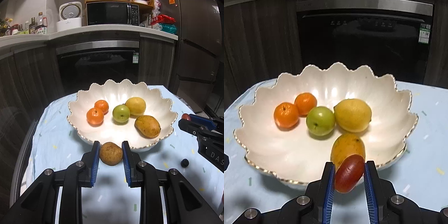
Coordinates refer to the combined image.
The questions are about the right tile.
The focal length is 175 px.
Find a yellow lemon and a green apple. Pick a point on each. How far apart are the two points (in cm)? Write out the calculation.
Yellow lemon: pixel (352, 115), depth ≈ 26.6 cm
Green apple: pixel (320, 120), depth ≈ 26.7 cm
Offset across the image ≈ 5.0 cm
Depth offset = 26.7 - 26.6 = 0.1 cm
Total distance = sqrt(offset across the image^2 + depth offset^2) = sqrt(5.0^2 + 0.1^2) = 5.0 cm
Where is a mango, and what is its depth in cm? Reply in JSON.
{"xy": [348, 148], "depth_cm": 21.8}
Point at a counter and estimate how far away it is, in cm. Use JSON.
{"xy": [446, 152], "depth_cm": 25.8}
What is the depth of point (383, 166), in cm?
18.5
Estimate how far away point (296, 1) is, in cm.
61.9
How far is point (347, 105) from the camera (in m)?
0.271
